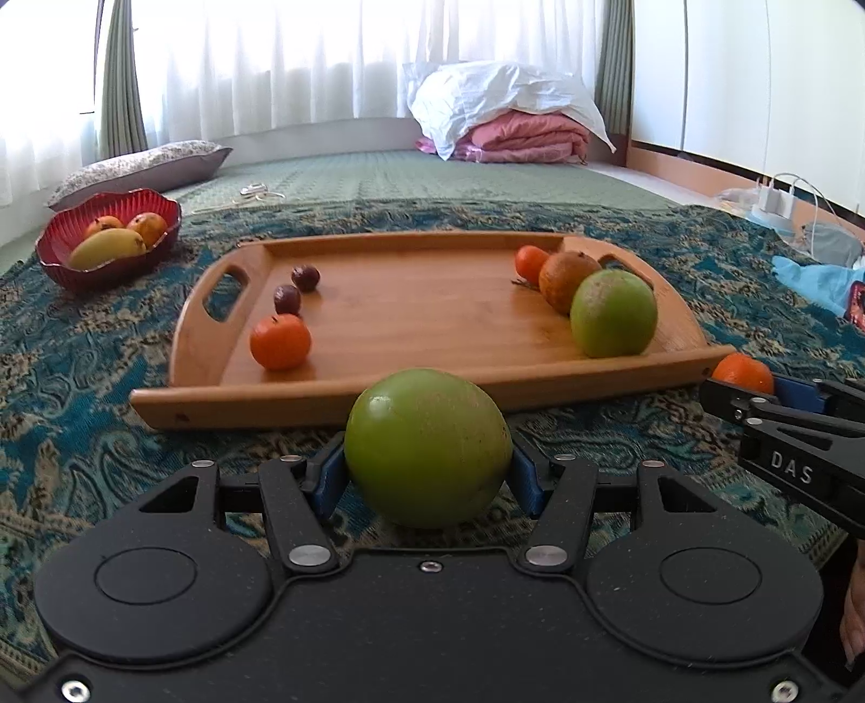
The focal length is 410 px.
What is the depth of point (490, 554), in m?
0.061
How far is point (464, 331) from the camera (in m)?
0.272
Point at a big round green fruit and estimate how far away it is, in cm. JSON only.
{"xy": [427, 440], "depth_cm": 11.2}
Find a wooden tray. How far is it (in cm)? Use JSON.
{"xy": [398, 301], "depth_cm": 30.8}
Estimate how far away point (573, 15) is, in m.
1.324
